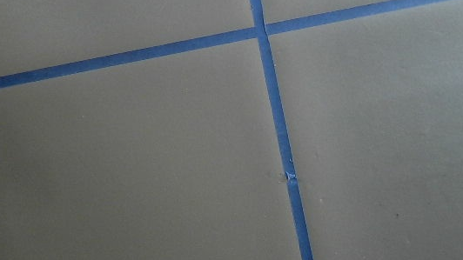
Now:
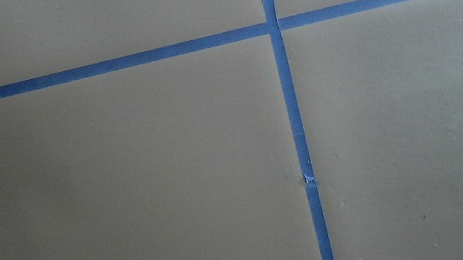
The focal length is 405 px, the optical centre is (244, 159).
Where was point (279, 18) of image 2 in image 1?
[267, 24]
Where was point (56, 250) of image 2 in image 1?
[43, 238]
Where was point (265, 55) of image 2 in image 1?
[253, 57]
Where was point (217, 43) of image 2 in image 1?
[207, 44]
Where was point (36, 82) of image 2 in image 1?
[30, 74]
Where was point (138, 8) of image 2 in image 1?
[133, 8]
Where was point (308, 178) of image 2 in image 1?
[290, 175]
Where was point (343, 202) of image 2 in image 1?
[322, 199]
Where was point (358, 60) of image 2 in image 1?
[340, 66]
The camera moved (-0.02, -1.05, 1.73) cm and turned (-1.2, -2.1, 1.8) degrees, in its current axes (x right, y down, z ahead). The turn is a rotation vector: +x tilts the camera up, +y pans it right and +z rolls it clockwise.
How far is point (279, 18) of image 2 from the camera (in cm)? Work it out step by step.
In image 1: (267, 24)
Lens distortion: small
Without the rotation = (267, 24) rotated by (1.2, 2.1, -1.8) degrees = (278, 13)
Parallax in y = 13 - 18 = -5 px, too small to triangulate
Estimated depth ≈ 34.3 cm
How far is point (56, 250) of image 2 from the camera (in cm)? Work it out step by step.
In image 1: (43, 238)
Lens distortion: small
Without the rotation = (43, 238) rotated by (1.2, 2.1, -1.8) degrees = (64, 234)
Parallax in y = 234 - 250 = -16 px
Pixels from centre = 234 - 159 = 75 px
Depth = (focal length × move down - pixels from centre × move ahead) / parallax = (405 × (-1.05) - 75 × 1.73) / (-16) = (-425.25 - 129.75) / (-16) = -555 / (-16) = 34.7 cm
